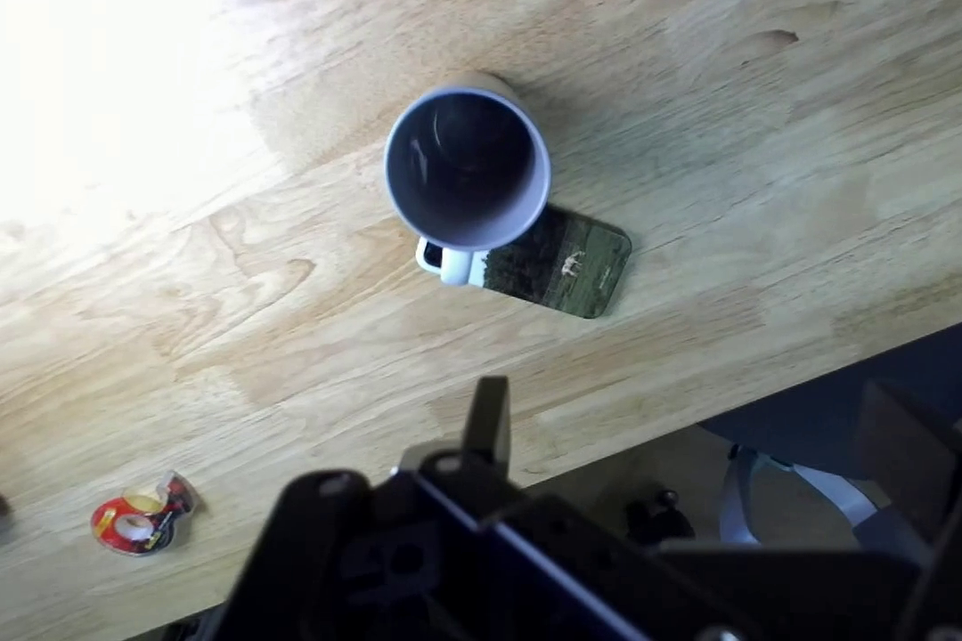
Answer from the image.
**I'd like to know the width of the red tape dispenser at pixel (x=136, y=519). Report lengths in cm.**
Somewhere near 5.4 centimetres.

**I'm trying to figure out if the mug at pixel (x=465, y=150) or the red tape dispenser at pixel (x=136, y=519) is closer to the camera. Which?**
The mug, by the look of it.

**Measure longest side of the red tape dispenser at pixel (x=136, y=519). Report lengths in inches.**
Probably 3.4 inches.

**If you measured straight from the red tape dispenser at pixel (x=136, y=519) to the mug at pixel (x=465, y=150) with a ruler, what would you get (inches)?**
Close to 16.6 inches.

